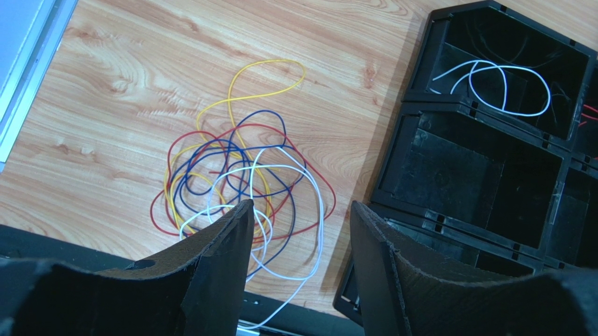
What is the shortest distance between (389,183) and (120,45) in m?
0.322

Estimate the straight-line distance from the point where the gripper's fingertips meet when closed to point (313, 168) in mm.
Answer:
201

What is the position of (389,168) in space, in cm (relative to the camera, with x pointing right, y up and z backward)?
(9.5, 0.2, -33.6)

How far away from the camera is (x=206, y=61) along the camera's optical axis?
333 millimetres

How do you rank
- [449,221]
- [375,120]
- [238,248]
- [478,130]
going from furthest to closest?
1. [375,120]
2. [478,130]
3. [449,221]
4. [238,248]

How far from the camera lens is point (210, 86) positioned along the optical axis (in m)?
0.333

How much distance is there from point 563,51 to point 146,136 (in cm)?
46.7

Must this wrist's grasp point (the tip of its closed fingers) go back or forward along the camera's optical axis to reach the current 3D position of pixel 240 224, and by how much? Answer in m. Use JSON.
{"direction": "back", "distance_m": 0.034}

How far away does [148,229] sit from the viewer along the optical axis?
0.315m

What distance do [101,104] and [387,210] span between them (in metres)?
0.317

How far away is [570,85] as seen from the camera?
0.342 metres

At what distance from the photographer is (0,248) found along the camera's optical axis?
0.294 m

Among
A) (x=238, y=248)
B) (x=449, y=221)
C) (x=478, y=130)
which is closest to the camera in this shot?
(x=238, y=248)

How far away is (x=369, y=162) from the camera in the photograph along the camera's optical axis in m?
0.365

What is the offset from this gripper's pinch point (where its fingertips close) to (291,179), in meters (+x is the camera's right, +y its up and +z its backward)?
(-0.013, 0.009, -0.197)

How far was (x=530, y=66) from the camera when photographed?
37.9 centimetres

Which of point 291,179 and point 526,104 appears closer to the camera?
point 291,179

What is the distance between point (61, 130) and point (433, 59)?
15.85 inches

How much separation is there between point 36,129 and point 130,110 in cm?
8.9

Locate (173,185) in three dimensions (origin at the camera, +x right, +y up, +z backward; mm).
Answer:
(-138, -15, -320)

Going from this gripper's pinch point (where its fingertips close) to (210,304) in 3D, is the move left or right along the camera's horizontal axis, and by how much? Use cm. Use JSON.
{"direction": "left", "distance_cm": 2.4}

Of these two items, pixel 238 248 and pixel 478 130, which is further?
pixel 478 130

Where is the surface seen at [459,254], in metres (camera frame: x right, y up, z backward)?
(0.193, -0.104, -0.374)

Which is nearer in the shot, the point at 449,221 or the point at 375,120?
the point at 449,221

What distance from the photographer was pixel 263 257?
1.097ft

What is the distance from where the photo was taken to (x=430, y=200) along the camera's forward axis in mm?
372

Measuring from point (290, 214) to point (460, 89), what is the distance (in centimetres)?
27.0
